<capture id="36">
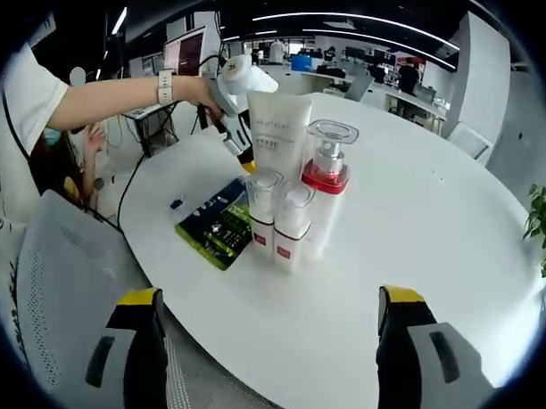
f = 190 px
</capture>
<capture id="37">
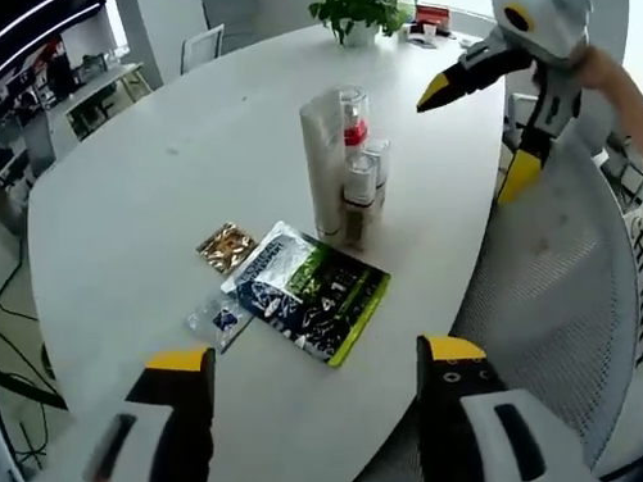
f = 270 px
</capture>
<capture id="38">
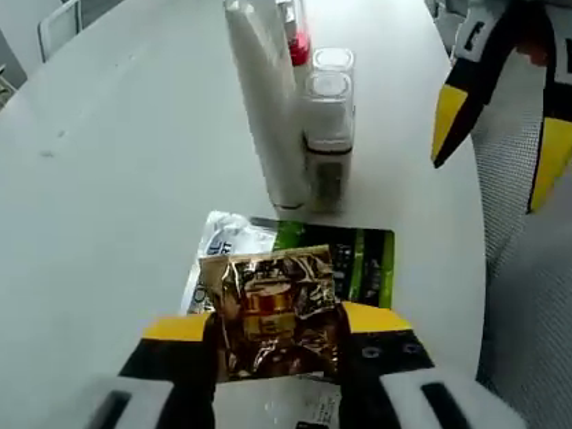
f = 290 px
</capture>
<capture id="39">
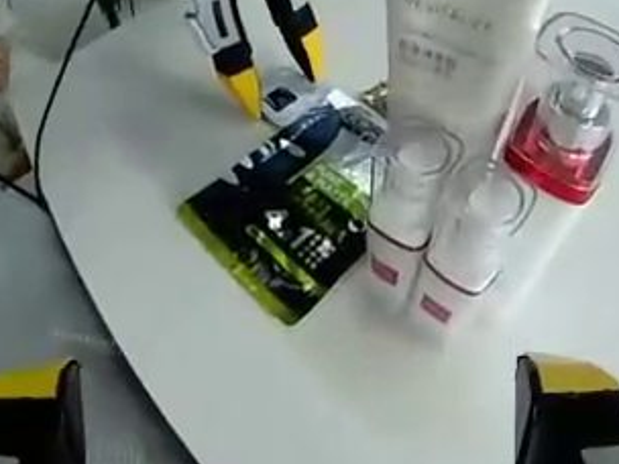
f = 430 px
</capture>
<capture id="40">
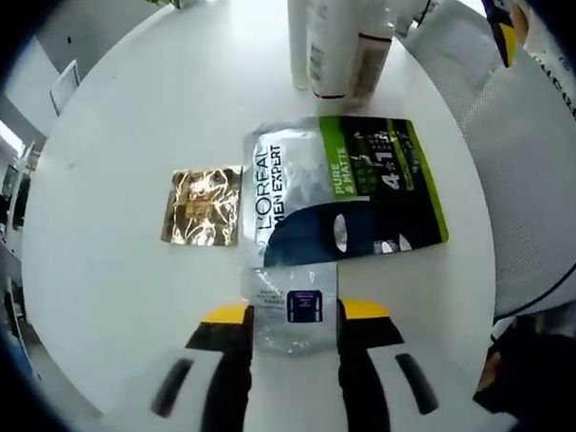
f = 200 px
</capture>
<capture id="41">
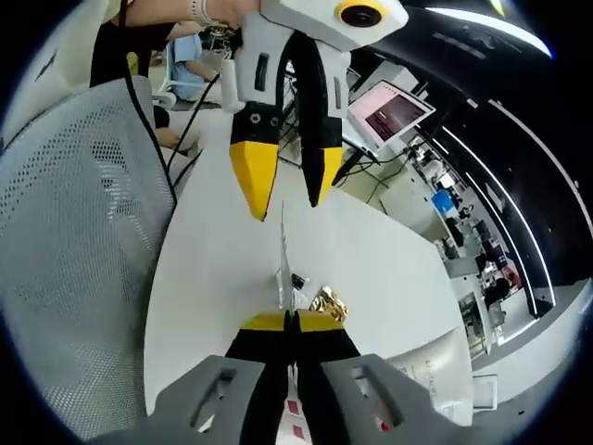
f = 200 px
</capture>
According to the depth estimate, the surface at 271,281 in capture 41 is 24.9 cm from the camera.
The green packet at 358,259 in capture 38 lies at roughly 21.7 cm from the camera.
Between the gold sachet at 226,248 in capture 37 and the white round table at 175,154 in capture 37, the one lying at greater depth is the white round table.
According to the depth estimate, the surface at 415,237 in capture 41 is 73.0 cm from the camera.
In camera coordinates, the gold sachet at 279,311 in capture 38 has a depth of 12.0 cm.
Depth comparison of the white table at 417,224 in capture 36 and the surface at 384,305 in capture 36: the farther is the white table at 417,224 in capture 36.
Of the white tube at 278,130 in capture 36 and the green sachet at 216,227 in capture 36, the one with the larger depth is the green sachet.
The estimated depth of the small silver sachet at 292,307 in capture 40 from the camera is 12.1 cm.
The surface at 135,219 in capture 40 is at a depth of 14.5 cm.
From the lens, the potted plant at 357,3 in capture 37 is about 69.4 cm away.
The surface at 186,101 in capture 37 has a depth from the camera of 67.1 cm.
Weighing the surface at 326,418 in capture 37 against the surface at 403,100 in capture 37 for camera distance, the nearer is the surface at 326,418 in capture 37.
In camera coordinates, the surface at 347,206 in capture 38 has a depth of 24.3 cm.
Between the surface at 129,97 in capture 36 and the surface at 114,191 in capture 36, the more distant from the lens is the surface at 114,191 in capture 36.
